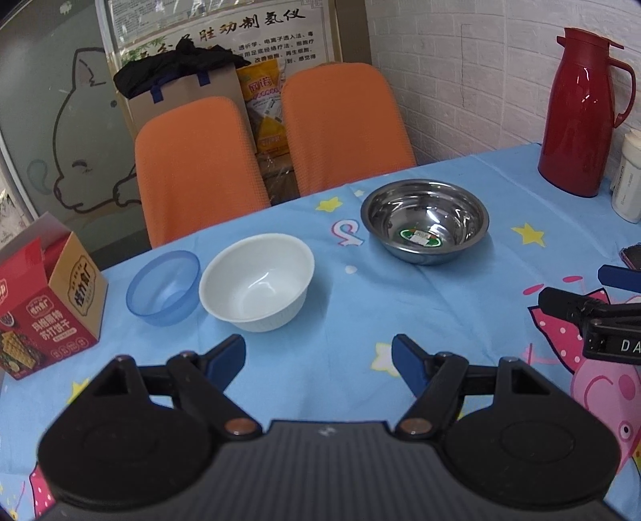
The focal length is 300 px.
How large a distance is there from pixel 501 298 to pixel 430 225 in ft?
0.406

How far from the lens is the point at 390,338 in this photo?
25.6 cm

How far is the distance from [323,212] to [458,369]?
342 mm

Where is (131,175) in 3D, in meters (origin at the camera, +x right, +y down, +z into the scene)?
(-0.935, -0.425, 1.116)

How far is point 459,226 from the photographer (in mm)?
319

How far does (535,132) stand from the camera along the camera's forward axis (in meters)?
0.513

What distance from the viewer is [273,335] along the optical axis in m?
0.276

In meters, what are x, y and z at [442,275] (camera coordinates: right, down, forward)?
(0.116, 0.009, 0.299)

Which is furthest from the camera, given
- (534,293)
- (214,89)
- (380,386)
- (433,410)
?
(214,89)

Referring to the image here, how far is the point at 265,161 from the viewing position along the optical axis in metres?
1.025

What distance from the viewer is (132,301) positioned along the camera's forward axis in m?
0.280

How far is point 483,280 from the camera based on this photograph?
28.5 cm

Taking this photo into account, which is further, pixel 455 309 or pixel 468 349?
pixel 455 309

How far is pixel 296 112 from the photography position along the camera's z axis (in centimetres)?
75.3

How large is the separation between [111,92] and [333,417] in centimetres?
141.0

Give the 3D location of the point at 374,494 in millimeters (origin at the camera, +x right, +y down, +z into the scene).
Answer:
(7, 39, 40)

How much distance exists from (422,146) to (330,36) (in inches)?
24.53

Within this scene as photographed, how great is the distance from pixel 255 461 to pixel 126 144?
1448 mm

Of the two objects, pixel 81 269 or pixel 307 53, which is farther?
pixel 307 53

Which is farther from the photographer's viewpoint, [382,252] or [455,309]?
[382,252]

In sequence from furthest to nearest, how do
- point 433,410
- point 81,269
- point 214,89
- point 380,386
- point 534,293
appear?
point 214,89, point 81,269, point 534,293, point 380,386, point 433,410

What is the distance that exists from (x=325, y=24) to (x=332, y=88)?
515 mm

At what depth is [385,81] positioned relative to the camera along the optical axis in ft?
2.585
